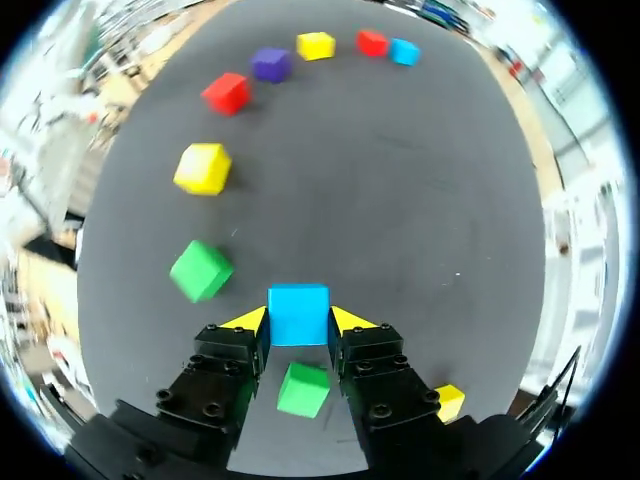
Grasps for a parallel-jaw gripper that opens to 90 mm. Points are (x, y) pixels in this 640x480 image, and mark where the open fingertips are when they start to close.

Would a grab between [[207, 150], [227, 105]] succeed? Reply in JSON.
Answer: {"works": false, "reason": "misses"}

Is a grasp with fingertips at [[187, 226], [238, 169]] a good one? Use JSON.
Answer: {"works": false, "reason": "slips"}

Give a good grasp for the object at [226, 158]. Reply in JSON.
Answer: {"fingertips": [[175, 167], [245, 181]]}

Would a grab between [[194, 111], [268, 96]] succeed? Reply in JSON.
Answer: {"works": true}

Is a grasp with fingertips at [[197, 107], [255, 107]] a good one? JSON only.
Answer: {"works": true}

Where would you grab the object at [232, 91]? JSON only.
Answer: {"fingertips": [[198, 108], [263, 92]]}

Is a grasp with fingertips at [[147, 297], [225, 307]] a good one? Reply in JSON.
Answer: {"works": false, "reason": "slips"}

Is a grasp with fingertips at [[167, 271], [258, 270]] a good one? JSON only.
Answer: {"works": true}

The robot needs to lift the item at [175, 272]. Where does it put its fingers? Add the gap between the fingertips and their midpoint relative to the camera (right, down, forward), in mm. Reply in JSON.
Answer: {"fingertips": [[186, 295], [233, 246]], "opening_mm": 59, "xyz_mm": [-76, 31, 151]}

